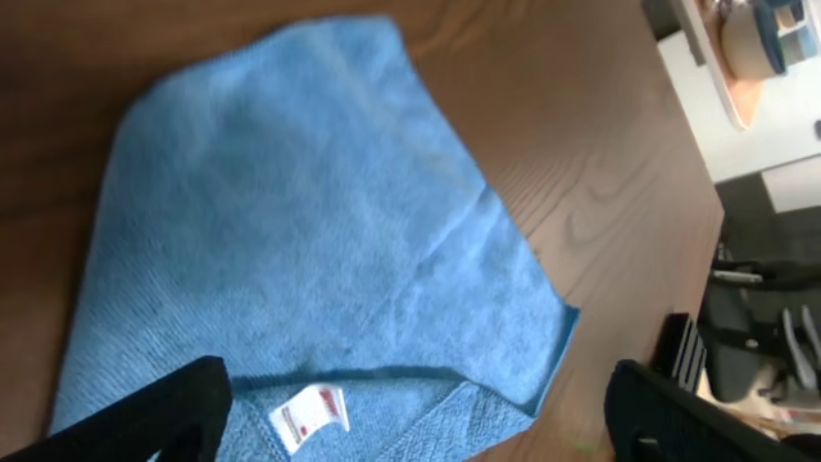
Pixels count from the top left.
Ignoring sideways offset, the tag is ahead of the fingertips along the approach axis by 6.3 cm.
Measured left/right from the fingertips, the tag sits 4.6 cm left.
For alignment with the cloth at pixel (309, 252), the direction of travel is left.
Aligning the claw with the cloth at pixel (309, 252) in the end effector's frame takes 5.3 cm left and 3.2 cm down.
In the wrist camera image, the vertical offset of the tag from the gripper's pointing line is 8.4 cm down.
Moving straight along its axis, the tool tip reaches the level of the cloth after 11.8 cm.
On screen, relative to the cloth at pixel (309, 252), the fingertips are lower.
